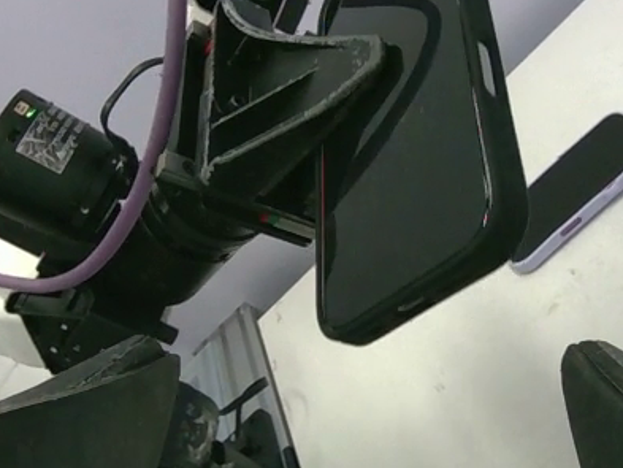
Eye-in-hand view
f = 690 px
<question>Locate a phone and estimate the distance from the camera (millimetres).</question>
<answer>column 590, row 189, 515 mm</answer>
